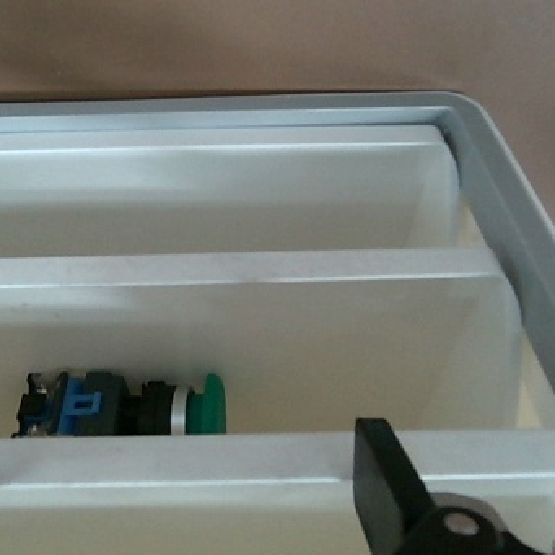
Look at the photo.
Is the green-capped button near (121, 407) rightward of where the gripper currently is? No.
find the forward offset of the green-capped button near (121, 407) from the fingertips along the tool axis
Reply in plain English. Looking down the gripper's axis, the fingertips are behind the green-capped button near (121, 407) by 3.0 inches.
